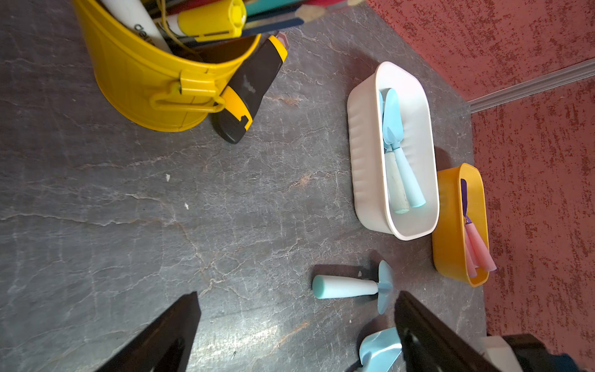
Counting only the direction the gripper points, the white storage box at (410,225) is ahead of the jaw tips by 22 cm.
The side offset from the fingertips to the white marker at (143,25) works out to 8 cm to the left.
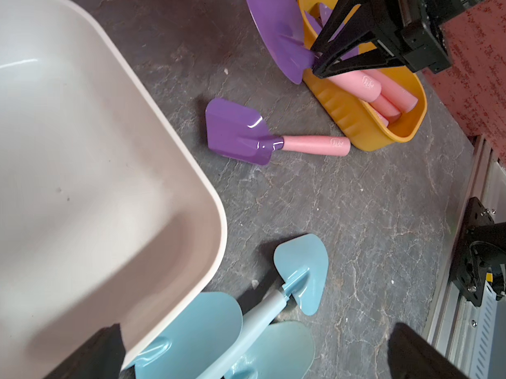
Counting only the direction the gripper points, the pink handle at (311,145) is ahead of the jaw tips by 28 cm.
The side offset from the fingertips to the pink handle at (311,145) works out to 8 cm to the right.
